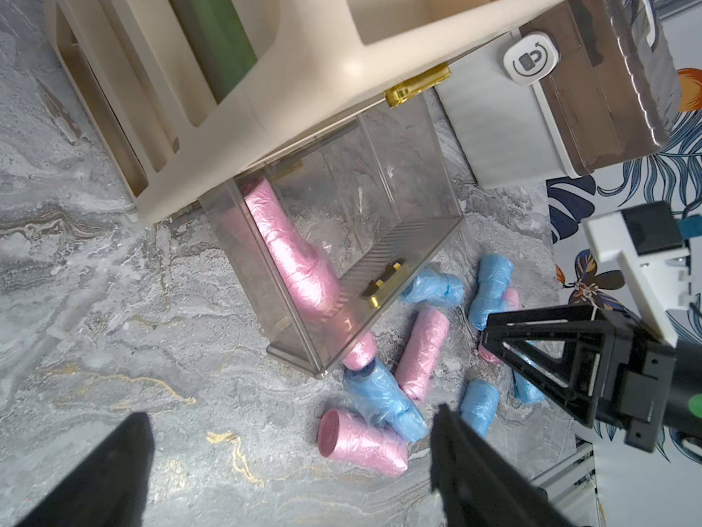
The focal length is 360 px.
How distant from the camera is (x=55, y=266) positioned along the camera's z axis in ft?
0.764

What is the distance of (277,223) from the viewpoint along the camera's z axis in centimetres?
24.8

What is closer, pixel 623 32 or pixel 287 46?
pixel 287 46

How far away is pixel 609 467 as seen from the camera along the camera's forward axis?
0.795 meters

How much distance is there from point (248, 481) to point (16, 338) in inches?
8.59

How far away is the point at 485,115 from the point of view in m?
0.526

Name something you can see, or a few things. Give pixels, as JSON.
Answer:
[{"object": "drawer", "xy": [401, 254]}]

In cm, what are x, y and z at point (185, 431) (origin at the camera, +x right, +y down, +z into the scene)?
(-13.8, 13.0, 29.3)

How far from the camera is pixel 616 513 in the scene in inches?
31.07

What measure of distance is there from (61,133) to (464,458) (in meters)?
0.313

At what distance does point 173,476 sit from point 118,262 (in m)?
0.168

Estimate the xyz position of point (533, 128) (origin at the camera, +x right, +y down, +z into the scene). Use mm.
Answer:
(233, -167, 498)

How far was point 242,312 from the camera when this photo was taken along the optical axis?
12.92 inches

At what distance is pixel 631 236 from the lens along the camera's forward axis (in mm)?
292

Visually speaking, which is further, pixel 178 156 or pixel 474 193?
pixel 474 193

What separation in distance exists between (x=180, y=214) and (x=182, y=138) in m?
0.168

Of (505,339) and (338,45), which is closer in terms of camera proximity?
(338,45)

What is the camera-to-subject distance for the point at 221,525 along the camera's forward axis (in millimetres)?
311
